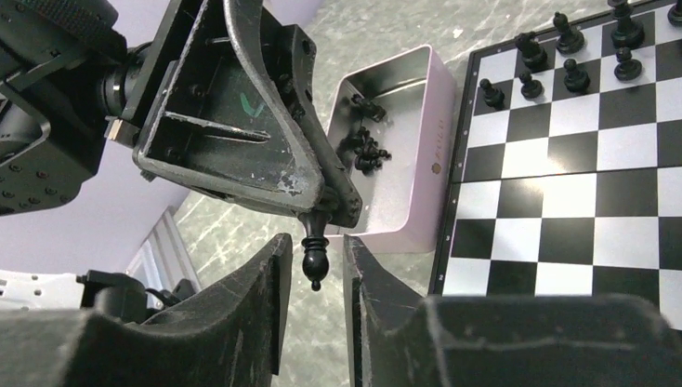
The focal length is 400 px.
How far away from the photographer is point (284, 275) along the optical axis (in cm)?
13.4

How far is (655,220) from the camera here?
9.31 inches

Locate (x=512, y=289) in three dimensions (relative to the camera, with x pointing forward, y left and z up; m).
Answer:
(0.271, -0.115, -0.064)

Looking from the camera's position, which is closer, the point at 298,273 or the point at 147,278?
the point at 298,273

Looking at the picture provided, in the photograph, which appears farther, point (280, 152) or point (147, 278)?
point (147, 278)

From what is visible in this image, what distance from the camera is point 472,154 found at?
33.8cm

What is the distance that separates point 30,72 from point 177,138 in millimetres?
108

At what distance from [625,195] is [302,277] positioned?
294mm

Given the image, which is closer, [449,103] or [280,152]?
[280,152]

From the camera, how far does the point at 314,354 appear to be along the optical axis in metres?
0.373

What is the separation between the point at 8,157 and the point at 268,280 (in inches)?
8.63

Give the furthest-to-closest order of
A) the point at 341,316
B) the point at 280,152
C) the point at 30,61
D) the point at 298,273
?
the point at 298,273
the point at 341,316
the point at 30,61
the point at 280,152

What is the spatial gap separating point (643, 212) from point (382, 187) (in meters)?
0.218

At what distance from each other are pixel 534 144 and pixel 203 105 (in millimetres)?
244

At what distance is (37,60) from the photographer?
20.4 centimetres

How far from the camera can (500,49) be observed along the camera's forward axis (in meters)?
0.368

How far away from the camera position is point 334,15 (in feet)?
2.081

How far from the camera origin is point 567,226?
0.266 m

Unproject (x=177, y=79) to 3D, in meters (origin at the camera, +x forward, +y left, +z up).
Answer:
(0.170, 0.069, 0.048)

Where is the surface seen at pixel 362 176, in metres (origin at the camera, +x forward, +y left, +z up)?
(0.435, -0.023, 0.018)

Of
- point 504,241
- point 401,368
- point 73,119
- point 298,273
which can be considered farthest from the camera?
point 298,273

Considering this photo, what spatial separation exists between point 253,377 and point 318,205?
0.076 m

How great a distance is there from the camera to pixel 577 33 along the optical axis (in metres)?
0.314
